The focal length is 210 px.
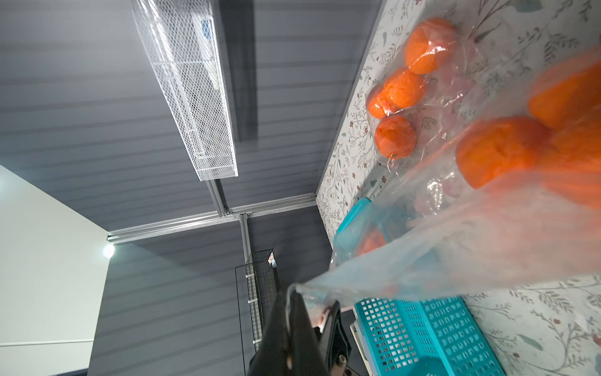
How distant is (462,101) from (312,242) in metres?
0.771

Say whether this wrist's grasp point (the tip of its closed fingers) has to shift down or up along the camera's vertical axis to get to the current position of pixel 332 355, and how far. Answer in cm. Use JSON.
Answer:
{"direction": "down", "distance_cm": 10.2}

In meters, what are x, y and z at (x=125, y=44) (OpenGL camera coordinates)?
(-0.317, 0.250, -0.402)

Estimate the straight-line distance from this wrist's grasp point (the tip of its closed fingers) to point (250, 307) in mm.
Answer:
820

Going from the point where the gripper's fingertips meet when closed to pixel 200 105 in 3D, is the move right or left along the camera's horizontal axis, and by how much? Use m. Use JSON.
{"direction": "left", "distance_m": 0.183}

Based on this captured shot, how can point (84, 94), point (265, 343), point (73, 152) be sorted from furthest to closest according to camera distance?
point (73, 152), point (84, 94), point (265, 343)

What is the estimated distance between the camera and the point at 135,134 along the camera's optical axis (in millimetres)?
559

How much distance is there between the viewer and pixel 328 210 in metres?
0.917

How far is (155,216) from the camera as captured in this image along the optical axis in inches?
34.54

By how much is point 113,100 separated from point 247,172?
1.424 feet

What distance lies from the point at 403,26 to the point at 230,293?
3.036ft

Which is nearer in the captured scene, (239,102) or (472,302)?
(472,302)

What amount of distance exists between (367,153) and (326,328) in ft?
1.575

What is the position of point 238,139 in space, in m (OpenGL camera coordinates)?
(-0.170, 0.134, -0.678)

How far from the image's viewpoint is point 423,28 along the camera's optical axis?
29.6cm

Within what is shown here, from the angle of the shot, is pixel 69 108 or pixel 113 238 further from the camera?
pixel 113 238

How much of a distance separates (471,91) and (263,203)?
2.793 ft

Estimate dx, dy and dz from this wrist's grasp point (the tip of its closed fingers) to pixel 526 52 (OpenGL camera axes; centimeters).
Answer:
(27.1, 19.3, -14.7)

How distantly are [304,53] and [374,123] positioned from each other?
0.237 m

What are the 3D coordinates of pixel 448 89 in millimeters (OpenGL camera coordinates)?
(248, 139, -331)

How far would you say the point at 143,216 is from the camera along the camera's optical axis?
85.7 centimetres

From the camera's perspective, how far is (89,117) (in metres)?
0.494

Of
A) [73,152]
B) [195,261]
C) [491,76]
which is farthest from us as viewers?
[195,261]

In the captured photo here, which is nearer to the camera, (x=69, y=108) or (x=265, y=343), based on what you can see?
(x=265, y=343)

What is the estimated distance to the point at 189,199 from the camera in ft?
2.763

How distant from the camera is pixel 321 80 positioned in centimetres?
59.2

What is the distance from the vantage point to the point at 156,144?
60.0cm
